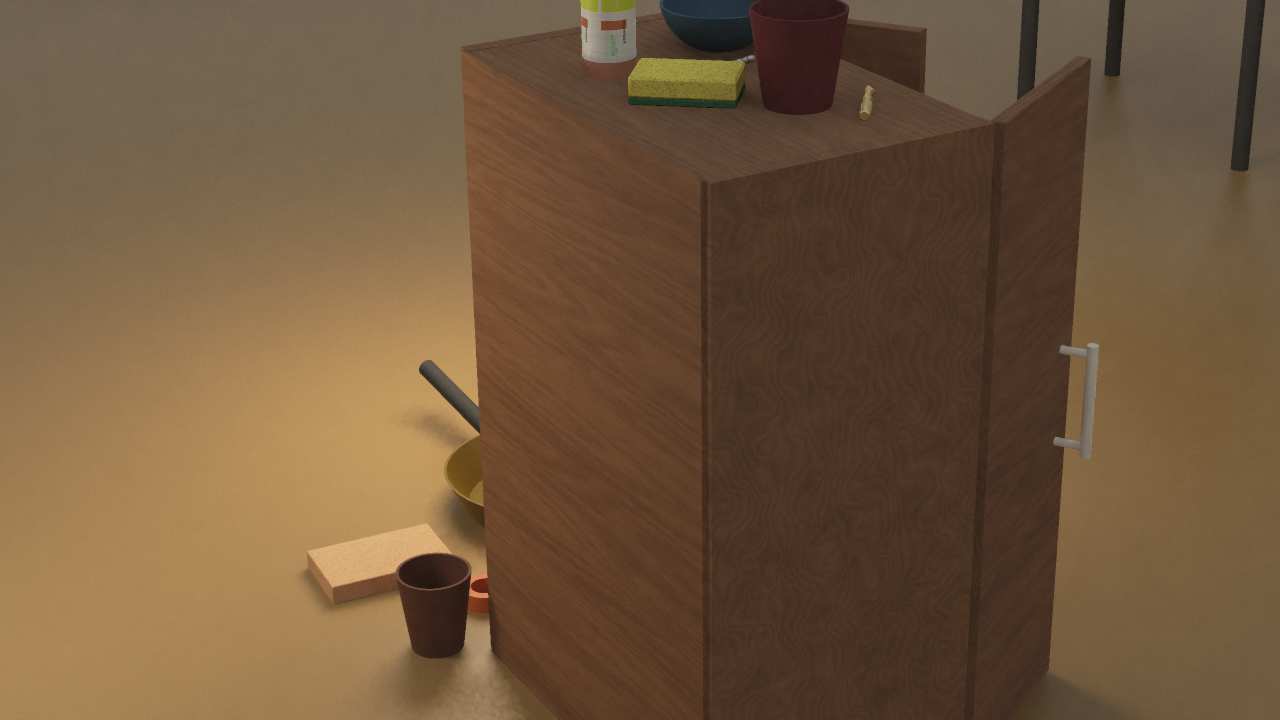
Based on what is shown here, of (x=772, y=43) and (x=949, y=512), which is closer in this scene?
(x=772, y=43)

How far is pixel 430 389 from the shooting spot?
9.386 feet

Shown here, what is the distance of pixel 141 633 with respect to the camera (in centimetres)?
231.8

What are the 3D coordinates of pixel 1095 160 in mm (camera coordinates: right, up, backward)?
(747, 327, -3635)

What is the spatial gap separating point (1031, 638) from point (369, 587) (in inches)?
27.89

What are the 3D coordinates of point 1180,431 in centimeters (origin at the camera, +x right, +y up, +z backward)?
(66.2, -8.8, -271.5)

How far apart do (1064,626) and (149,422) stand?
117.9 cm

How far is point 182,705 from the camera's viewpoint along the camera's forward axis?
2.192 m

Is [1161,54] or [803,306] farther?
[1161,54]

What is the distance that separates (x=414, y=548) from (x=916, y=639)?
682 millimetres

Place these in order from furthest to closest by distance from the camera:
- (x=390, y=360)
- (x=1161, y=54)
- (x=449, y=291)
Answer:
(x=1161, y=54), (x=449, y=291), (x=390, y=360)

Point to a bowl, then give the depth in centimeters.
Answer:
(710, 23), 195.5 centimeters

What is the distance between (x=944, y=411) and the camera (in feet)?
6.170

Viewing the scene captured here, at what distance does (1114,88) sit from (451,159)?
1.216 metres

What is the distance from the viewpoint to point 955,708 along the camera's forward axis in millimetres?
2019

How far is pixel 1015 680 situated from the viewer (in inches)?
83.73

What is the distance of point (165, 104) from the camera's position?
13.103 ft

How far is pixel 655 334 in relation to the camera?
180.1cm
